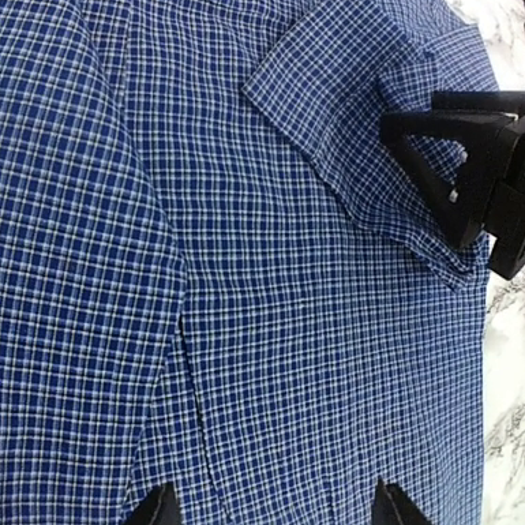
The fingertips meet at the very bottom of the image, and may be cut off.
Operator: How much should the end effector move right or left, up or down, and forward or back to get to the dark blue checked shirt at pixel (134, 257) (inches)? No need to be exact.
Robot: Left 2 inches / up 1 inch / forward 4 inches
